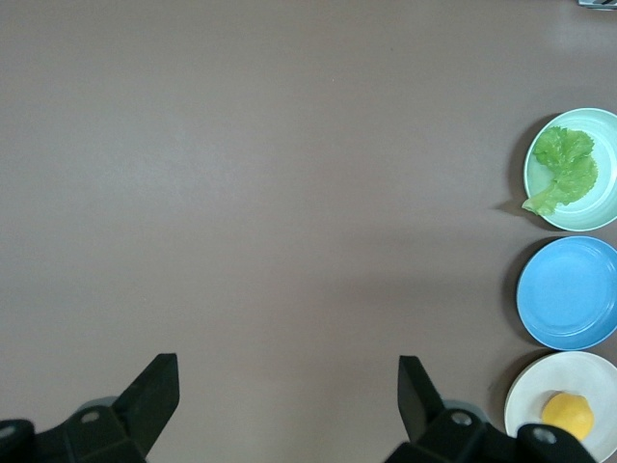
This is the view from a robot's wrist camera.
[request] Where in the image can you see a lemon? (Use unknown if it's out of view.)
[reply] <566, 414>
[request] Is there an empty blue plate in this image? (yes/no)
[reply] yes
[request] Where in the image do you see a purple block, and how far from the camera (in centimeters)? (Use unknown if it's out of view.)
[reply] unknown
